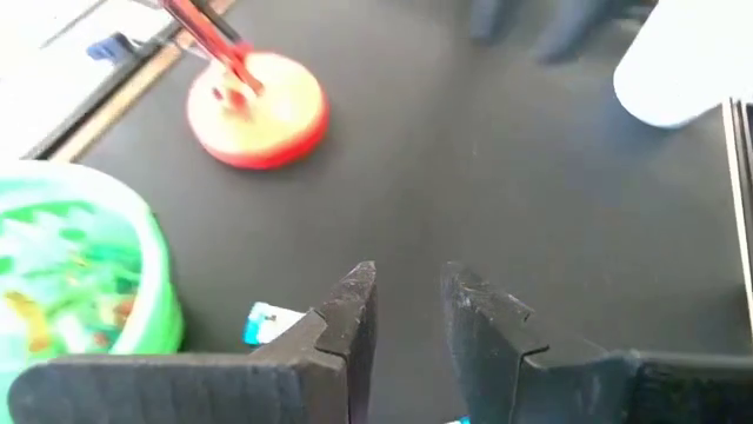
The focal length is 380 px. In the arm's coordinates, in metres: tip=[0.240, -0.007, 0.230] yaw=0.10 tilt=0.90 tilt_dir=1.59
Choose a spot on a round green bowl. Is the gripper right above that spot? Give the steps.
Round green bowl: at (87, 295)
Spot straight below the gripper: (363, 388)
Gap right in the picture ~ -0.201 m
Gap up in the picture ~ 0.048 m
Picture right, in the arm's axes = (cos(yaw), sin(yaw)) = (cos(0.10), sin(0.10)) = (0.995, 0.100)
Picture up, in the arm's axes = (-sin(yaw), cos(yaw)) = (-0.100, 0.995)
Move = gap right * picture right + gap up * picture up = -0.201 * (0.995, 0.100) + 0.048 * (-0.100, 0.995) = (-0.205, 0.028) m
New position = tip + move = (0.240, -0.007) + (-0.205, 0.028) = (0.035, 0.021) m
Distance to move = sqrt((-0.205)**2 + 0.028**2) = 0.207 m
Lined up (within 0.02 m)? 0.207 >= 0.02, so no
